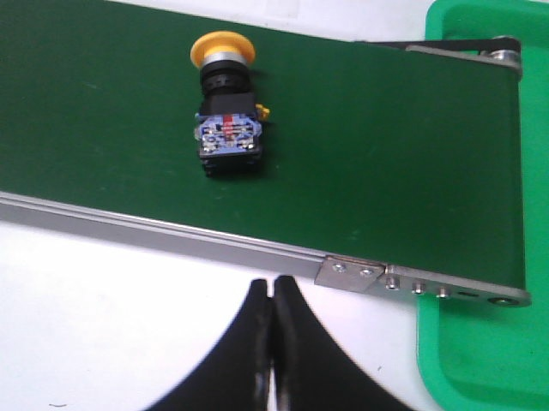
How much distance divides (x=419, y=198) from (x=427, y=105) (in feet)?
0.215

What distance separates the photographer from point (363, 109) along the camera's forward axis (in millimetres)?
270

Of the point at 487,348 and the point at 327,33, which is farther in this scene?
the point at 327,33

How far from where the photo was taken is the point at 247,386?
6.6 centimetres

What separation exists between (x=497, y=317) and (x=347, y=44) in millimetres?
211

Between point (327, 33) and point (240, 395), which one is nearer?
point (240, 395)

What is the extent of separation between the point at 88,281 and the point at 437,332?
0.228 m

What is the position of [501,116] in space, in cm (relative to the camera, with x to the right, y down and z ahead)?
(14.6, -5.1, 27.1)

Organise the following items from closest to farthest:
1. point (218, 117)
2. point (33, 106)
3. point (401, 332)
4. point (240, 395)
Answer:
point (240, 395) < point (218, 117) < point (33, 106) < point (401, 332)

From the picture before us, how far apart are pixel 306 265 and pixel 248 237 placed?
0.042 meters

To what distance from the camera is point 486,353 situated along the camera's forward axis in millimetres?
279

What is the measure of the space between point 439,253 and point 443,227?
1.6 cm

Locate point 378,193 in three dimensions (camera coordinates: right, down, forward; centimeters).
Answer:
(6.3, -0.1, 24.8)

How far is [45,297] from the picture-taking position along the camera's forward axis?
0.285 meters

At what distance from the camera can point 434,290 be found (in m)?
0.238

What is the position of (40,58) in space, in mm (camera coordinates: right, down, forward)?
(-149, -89, 275)

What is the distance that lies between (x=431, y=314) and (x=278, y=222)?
112mm

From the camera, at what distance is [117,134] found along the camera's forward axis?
25.7 cm

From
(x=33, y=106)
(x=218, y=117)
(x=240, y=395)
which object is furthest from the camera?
(x=33, y=106)

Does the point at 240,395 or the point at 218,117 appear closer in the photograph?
the point at 240,395

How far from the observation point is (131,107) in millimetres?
264

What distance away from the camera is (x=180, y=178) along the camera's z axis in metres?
0.248

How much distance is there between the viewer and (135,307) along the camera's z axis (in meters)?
0.285
